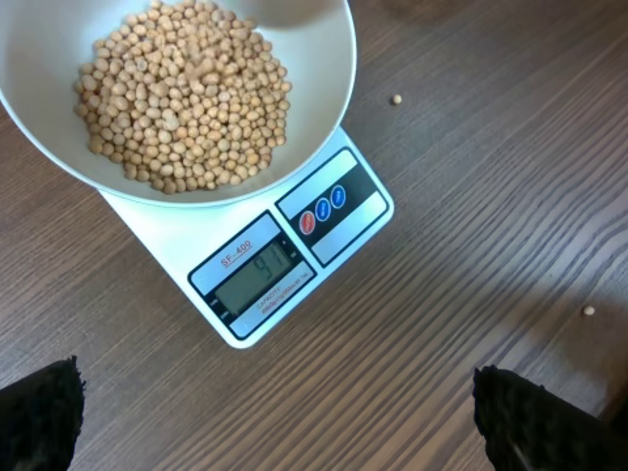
the white bowl seen at column 13, row 66 in-plane fingertip correction = 120 millimetres to the left, 58 millimetres up.
TCP approach distance the scale seen at column 261, row 278 = 163 millimetres.
fingertips to the beans seen at column 183, row 97 = 61 millimetres to the left, 36 millimetres up, 186 millimetres forward.
the scale seen at column 261, row 278 lateral position vs fingertips = 18 millimetres to the left.
